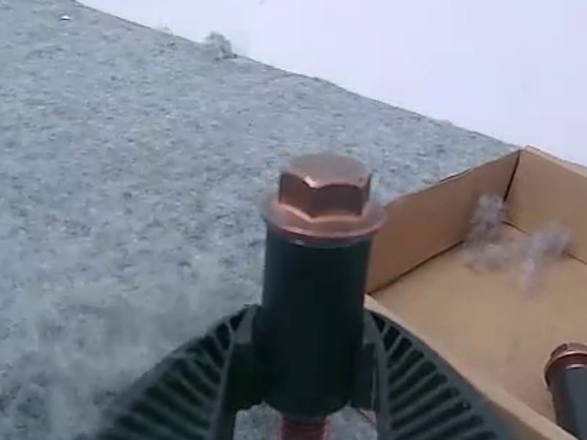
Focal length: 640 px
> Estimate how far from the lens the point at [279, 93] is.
46.3 centimeters
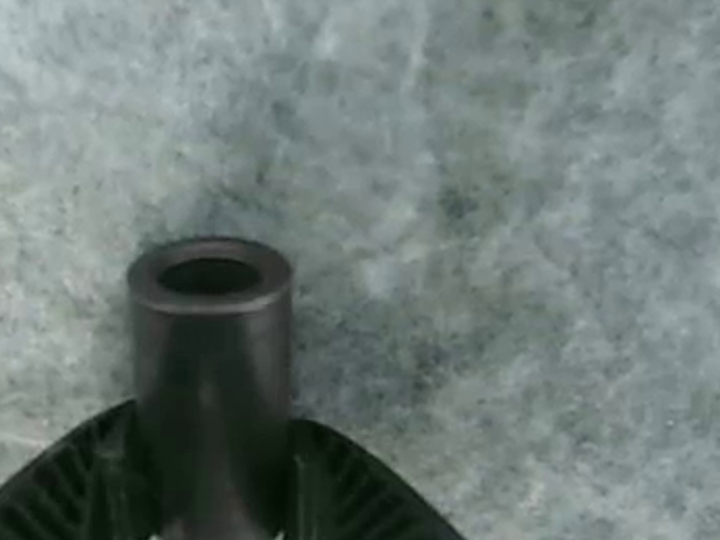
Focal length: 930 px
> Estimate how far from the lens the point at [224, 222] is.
11.6 centimeters
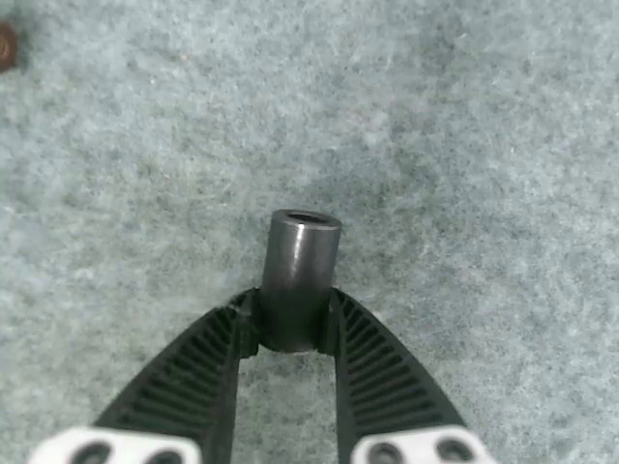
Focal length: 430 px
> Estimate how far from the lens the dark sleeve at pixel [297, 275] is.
11.6 centimeters
